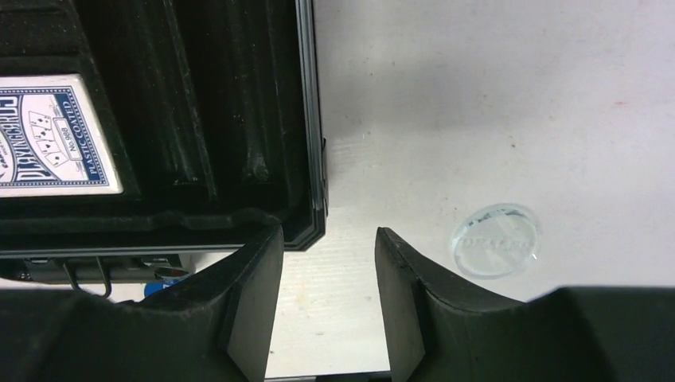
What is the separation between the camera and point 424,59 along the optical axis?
7.20 inches

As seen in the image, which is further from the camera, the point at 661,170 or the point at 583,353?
the point at 661,170

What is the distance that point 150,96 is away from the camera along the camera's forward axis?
6.75 inches

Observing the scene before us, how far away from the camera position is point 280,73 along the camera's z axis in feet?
0.537

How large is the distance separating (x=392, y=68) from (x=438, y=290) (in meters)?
0.139

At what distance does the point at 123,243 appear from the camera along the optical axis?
0.603 ft

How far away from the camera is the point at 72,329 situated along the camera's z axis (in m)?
0.035

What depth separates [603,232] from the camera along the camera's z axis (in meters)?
0.234

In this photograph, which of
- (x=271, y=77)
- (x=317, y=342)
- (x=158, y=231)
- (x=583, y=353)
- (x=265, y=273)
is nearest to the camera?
(x=583, y=353)

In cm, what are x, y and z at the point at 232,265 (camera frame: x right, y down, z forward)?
(-2.8, 2.1, 9.7)

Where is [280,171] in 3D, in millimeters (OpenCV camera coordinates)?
(-29, -10, 186)

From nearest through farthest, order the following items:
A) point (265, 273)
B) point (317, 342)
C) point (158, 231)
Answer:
point (265, 273), point (158, 231), point (317, 342)

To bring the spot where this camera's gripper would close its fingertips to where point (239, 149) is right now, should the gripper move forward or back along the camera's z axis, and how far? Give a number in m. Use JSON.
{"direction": "forward", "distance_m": 0.036}

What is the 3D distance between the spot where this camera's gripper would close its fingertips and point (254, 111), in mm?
74

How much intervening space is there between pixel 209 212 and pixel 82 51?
96 millimetres

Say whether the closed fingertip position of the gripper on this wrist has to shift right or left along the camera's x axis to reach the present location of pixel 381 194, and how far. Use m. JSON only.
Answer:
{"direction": "right", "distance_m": 0.033}

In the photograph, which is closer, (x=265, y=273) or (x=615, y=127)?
(x=265, y=273)

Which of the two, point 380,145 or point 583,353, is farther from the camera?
point 380,145

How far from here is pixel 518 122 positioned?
19.8cm

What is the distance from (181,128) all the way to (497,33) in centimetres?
17.0

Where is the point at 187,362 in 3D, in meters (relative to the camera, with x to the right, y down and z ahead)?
(-0.025, 0.029, 0.058)

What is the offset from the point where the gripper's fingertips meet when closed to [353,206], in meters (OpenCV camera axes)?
(0.015, -0.008, 0.079)

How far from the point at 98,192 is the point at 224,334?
0.546 feet

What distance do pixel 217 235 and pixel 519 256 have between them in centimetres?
20.5

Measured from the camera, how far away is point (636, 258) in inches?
9.59

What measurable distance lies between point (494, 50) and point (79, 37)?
20.3 centimetres

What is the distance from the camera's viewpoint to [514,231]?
0.235 metres
